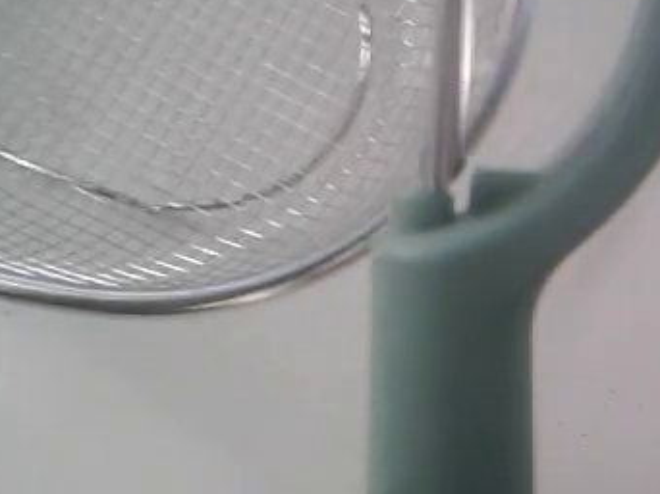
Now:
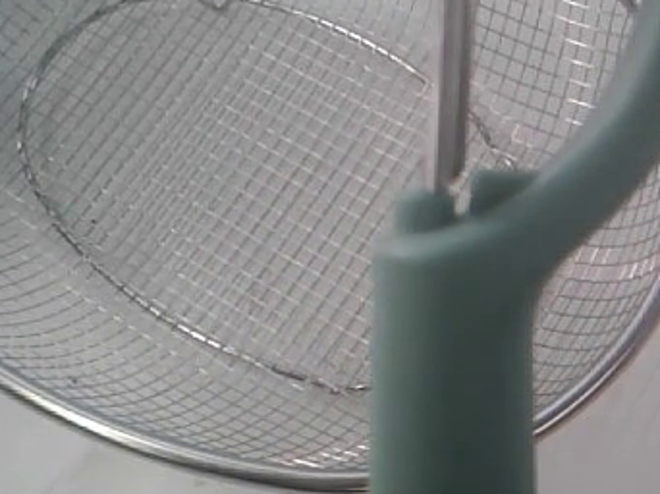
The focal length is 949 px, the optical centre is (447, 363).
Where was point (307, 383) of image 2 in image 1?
[119, 201]
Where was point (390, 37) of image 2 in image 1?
out of view
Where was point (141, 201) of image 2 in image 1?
out of view
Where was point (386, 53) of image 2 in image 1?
out of view
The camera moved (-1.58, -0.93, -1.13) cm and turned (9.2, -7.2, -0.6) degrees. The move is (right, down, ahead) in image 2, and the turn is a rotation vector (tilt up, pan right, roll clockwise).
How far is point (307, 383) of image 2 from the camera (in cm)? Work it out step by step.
In image 1: (119, 201)
Lens distortion: small
Without the rotation = (119, 201) rotated by (-9.2, 7.2, 0.6) degrees = (252, 355)
Disparity in x = 252 - 307 = -55 px
Pixels from centre = 252 - 447 = -195 px
Depth = (focal length × move right - pixels from centre × move ahead) / disparity = (949 × (-1.58) - (-195) × (-1.13)) / (-55) = (-1499.42 - 220.35) / (-55) = -1719.77 / (-55) = 31.3 cm
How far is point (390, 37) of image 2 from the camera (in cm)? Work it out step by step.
In image 1: out of view, so can't triangulate
Depth ≈ 35.6 cm
